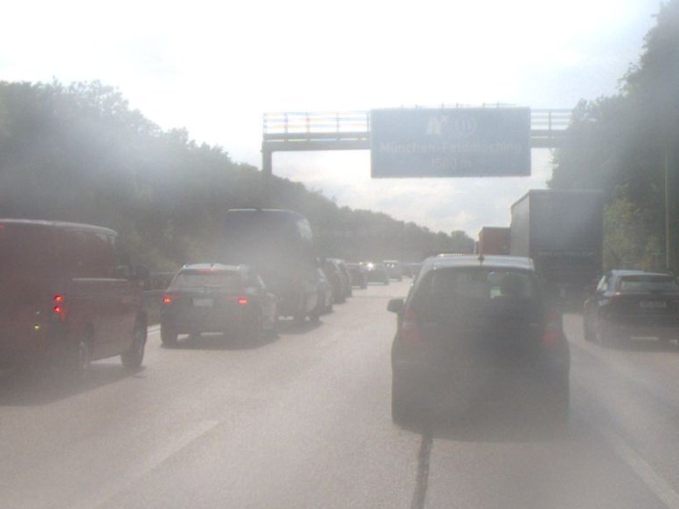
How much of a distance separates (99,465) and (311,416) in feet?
12.0

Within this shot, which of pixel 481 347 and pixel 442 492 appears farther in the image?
pixel 481 347

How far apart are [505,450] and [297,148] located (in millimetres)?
59873

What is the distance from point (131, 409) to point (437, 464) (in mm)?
5014

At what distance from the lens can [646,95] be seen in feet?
256

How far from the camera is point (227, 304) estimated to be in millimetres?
25555

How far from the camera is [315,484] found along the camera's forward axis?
9.72 meters

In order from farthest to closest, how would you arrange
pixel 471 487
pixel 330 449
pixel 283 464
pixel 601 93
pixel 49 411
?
pixel 601 93, pixel 49 411, pixel 330 449, pixel 283 464, pixel 471 487

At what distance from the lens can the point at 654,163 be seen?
77.7m

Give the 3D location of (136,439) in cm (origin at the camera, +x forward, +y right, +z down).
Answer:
(1242, -174, 152)

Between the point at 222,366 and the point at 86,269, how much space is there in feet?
13.2

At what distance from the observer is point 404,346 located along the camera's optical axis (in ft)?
43.3

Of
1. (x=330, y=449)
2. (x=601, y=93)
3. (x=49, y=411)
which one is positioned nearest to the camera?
(x=330, y=449)

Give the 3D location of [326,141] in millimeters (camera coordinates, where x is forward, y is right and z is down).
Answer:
(71163, -620, -5401)

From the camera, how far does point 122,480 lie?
32.9 ft

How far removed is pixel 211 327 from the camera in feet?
83.9

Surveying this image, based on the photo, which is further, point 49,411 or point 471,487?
point 49,411

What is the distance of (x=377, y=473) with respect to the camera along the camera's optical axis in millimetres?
10386

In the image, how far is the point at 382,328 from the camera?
43.7 feet

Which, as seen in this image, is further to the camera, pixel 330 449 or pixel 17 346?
pixel 17 346

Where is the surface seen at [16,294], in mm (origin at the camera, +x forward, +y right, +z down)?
(16803, -3721, 444)

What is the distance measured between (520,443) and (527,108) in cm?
5904

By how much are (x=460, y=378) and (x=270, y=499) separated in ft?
13.7
